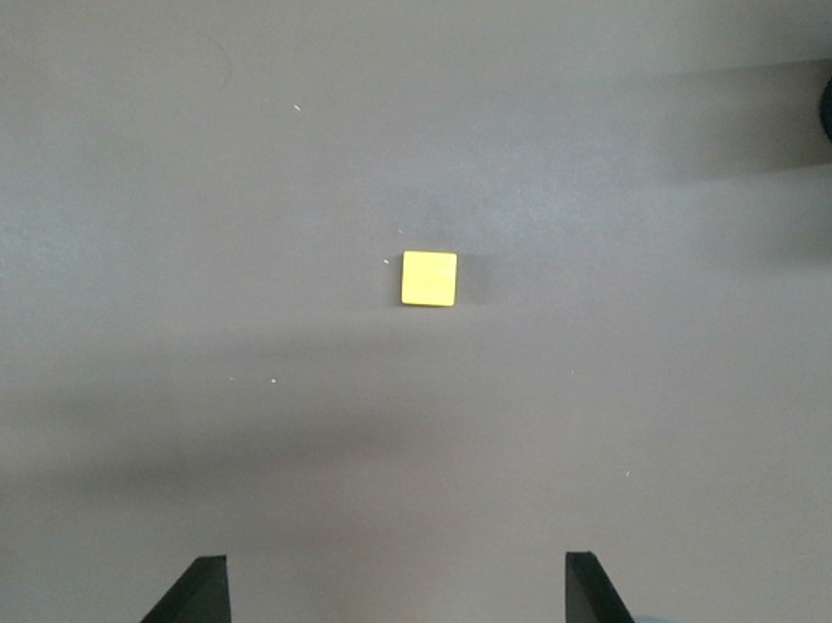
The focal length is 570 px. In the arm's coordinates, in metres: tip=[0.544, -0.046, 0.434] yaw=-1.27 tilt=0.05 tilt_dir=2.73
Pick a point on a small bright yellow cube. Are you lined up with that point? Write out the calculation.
Small bright yellow cube: pixel (429, 272)
Where the gripper would land: (433, 351)
Gap right in the picture ≈ -0.002 m
Gap up in the picture ≈ 0.081 m
Picture right, in the arm's axes = (cos(yaw), sin(yaw)) = (cos(-1.27), sin(-1.27)) = (0.296, -0.955)
Picture up, in the arm's axes = (-sin(yaw), cos(yaw)) = (0.955, 0.296)
Move = gap right · picture right + gap up · picture up = -0.002 · (0.296, -0.955) + 0.081 · (0.955, 0.296) = (0.077, 0.026) m
Goal = tip + move = (0.544, -0.046) + (0.077, 0.026) = (0.621, -0.020) m
Length of the move = √(0.077² + 0.026²) = 0.081 m
Lined up (within 0.02 m)? 0.081 ≥ 0.02, so no
